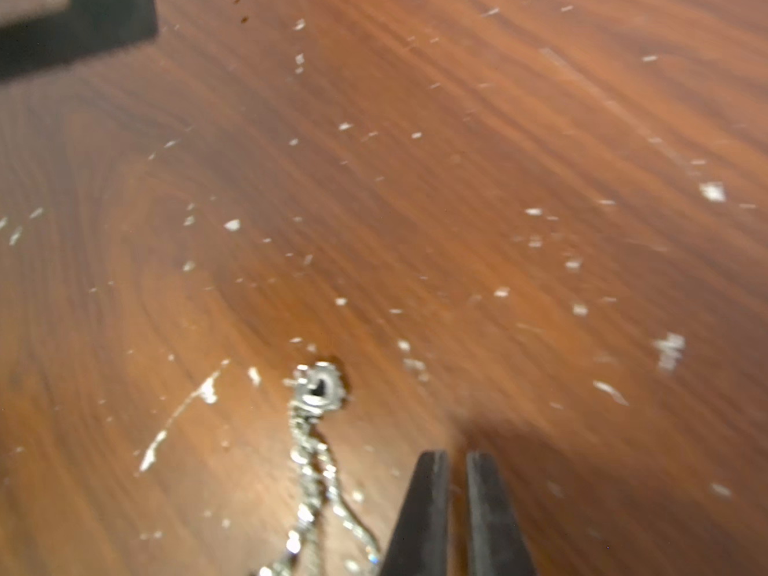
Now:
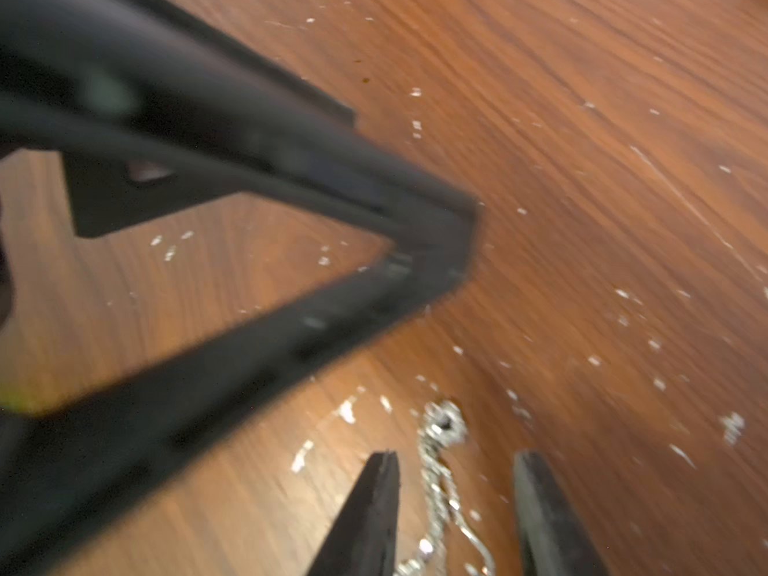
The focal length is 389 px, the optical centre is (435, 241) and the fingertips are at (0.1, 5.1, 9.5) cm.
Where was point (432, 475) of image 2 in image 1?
[304, 453]
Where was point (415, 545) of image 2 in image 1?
[282, 544]
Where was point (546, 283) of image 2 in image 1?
[444, 213]
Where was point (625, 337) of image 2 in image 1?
[538, 261]
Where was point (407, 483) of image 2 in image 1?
[275, 467]
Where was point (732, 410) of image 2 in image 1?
[669, 330]
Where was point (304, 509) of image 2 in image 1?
[153, 519]
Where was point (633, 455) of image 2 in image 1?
[549, 399]
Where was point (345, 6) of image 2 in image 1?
out of view
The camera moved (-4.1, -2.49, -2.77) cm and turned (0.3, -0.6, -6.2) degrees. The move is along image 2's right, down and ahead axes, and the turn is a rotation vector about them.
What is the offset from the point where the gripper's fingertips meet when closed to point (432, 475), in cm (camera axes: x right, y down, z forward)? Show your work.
In image 1: (304, 453)
Lens distortion: small
Corrected for the turn = (304, 453) rotated by (-0.3, 0.6, 6.2) degrees = (286, 440)
Parallax in x = 286 − 432 = -146 px
Pixels from centre = 286 − 435 = -149 px
Depth = (focal length × move right − pixels from centre × move ahead) / parallax = (389 × (-4.1) − (-149) × (-2.77)) / (-146) = (-1594.9 − 412.73) / (-146) = -2007.63 / (-146) = 13.8 cm
Right of the camera ≈ -0.1 cm
Down from the camera ≈ 7.8 cm
From the fingertips = (right, down, depth) − fingertips = (-0.1, 7.8, 13.8) − (0.1, 5.1, 9.5) = (-0.2, 2.7, 4.3) cm
Between the fingers? no
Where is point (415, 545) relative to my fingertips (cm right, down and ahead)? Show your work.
In image 1: (282, 544)
Lens distortion: small
Corrected for the turn = (282, 544) rotated by (-0.3, 0.6, 6.2) degrees = (254, 528)
Parallax in x = 254 − 415 = -161 px
Pixels from centre = 254 − 435 = -181 px
Depth = (focal length × move right − pixels from centre × move ahead) / parallax = (389 × (-4.1) − (-181) × (-2.77)) / (-161) = (-1594.9 − 501.37) / (-161) = -2096.27 / (-161) = 13.0 cm
Right of the camera ≈ -0.7 cm
Down from the camera ≈ 9.5 cm
From the fingertips = (right, down, depth) − fingertips = (-0.7, 9.5, 13.0) − (0.1, 5.1, 9.5) = (-0.8, 4.4, 3.5) cm
Between the fingers? no
